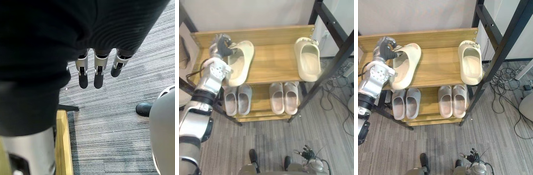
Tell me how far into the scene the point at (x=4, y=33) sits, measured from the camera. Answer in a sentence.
The point at (x=4, y=33) lies at roughly 3.6 cm from the camera.
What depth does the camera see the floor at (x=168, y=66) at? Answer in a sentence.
The distance between the lens and the floor at (x=168, y=66) is 48.7 cm.
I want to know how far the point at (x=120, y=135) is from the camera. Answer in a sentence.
In camera coordinates, the point at (x=120, y=135) has a depth of 51.2 cm.
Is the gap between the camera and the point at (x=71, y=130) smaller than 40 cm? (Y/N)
N
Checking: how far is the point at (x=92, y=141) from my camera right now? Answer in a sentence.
In this image, the depth of the point at (x=92, y=141) is roughly 55.9 cm.
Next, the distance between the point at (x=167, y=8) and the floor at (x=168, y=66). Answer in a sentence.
The straight-line distance between the point at (x=167, y=8) and the floor at (x=168, y=66) is 29.3 cm.
